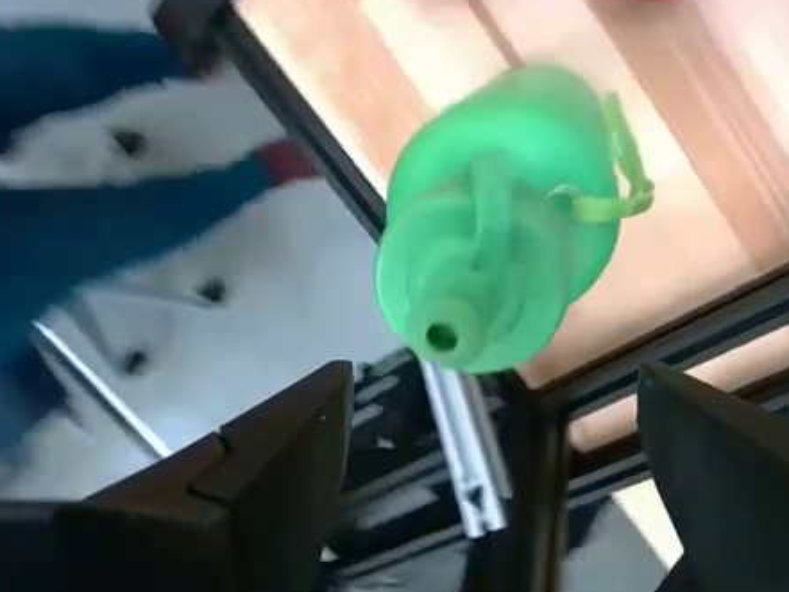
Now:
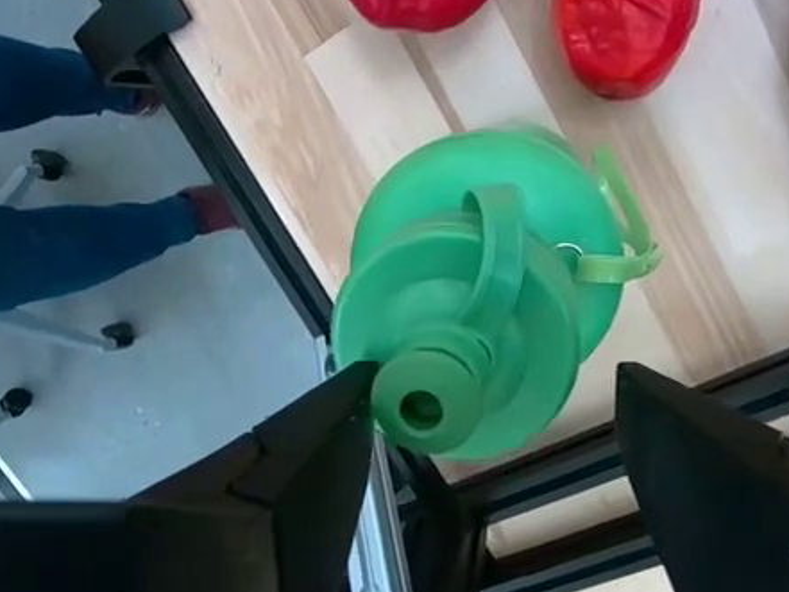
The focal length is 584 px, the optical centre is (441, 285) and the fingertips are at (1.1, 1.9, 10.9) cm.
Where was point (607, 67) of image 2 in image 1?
out of view
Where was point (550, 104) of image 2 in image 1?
[595, 12]
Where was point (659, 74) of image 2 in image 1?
out of view
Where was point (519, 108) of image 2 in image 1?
[566, 21]
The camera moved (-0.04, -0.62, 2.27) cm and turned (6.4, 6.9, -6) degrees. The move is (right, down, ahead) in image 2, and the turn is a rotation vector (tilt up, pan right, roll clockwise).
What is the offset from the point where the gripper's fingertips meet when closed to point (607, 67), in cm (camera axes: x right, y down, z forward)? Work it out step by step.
Match in image 1: out of view, so can't triangulate
Depth: about 21.2 cm
Right of the camera = (x - centre x) * depth / focal length = (607 - 441) * 21.2 / 584 = 6.0 cm
Down from the camera = (y - centre y) * depth / focal length = (67 - 285) * 21.2 / 584 = -7.9 cm
Offset = (right, down, depth) - fingertips = (6.0, -7.9, 21.2) - (1.1, 1.9, 10.9) = (4.9, -9.8, 10.3) cm
Is that point where the fingertips would close? no
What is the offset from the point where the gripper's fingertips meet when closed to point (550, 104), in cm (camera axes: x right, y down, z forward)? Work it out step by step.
Match in image 1: (595, 12)
Lens distortion: small, but the parallax is too slight for a reliable depth
Depth: about 25.9 cm
Right of the camera = (x - centre x) * depth / focal length = (550 - 441) * 25.9 / 584 = 4.8 cm
Down from the camera = (y - centre y) * depth / focal length = (104 - 285) * 25.9 / 584 = -8.0 cm
Offset = (right, down, depth) - fingertips = (4.8, -8.0, 25.9) - (1.1, 1.9, 10.9) = (3.7, -9.9, 15.0) cm
Is that point where the fingertips would close? no
